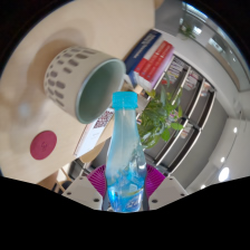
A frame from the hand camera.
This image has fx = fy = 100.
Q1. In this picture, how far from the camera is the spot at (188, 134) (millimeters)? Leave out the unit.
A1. 1811

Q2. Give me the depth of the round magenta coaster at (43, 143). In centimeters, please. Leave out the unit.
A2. 15.4

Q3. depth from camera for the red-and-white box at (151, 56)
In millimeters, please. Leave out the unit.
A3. 260

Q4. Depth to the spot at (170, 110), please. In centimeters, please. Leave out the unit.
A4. 48.0

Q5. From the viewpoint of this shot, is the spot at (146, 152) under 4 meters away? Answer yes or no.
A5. Yes.

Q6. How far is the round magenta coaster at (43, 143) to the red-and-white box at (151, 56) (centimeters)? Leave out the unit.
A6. 39.5

